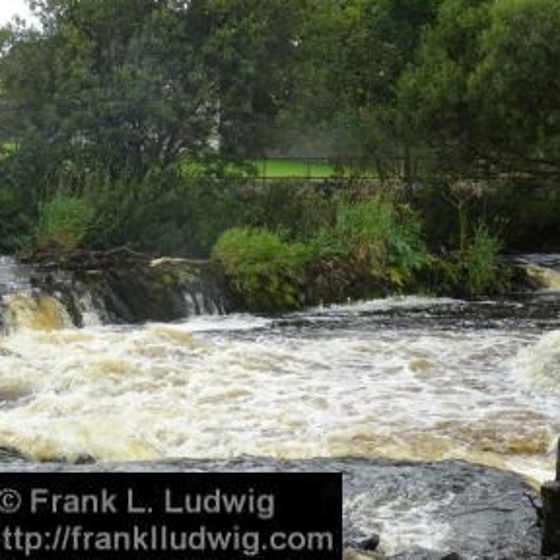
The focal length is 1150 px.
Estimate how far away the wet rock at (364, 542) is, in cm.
637.1
